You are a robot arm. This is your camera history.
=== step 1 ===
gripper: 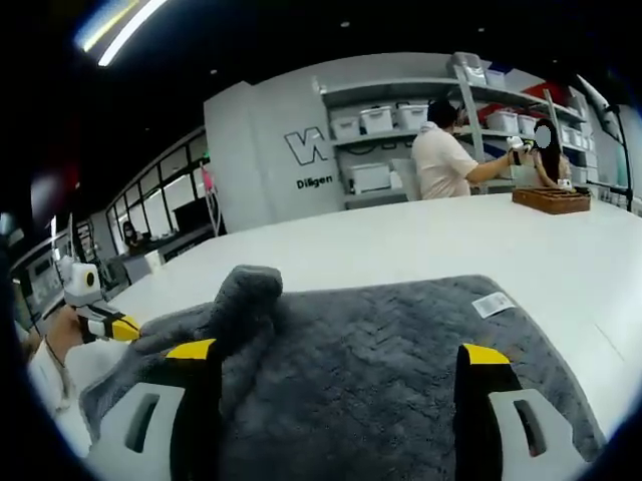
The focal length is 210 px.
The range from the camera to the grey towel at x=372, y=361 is 0.168 m.
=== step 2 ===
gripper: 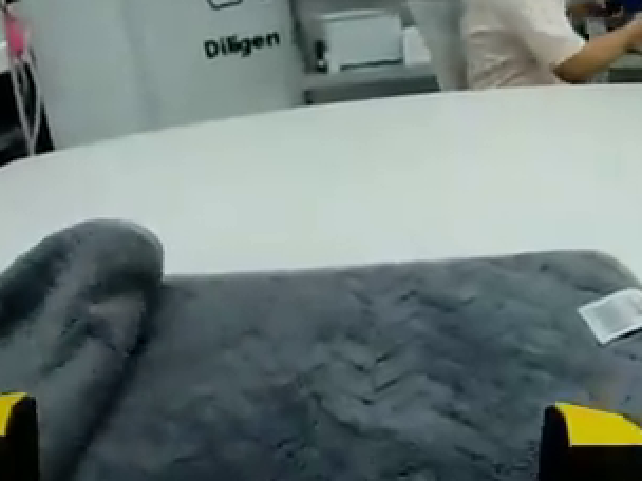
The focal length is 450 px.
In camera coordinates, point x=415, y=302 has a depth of 0.249 m.
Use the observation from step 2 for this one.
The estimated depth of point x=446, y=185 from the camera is 0.414 m.
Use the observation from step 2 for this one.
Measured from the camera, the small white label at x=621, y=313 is 0.205 m away.
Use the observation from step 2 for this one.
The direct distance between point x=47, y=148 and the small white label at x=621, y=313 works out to 3.089 m.
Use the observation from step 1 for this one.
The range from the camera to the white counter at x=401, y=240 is 0.446 m.
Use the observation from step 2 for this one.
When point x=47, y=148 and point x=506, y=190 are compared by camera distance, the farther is point x=47, y=148.
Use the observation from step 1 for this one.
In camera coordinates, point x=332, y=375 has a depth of 0.162 m.
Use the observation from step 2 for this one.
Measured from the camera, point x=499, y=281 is 0.255 m away.
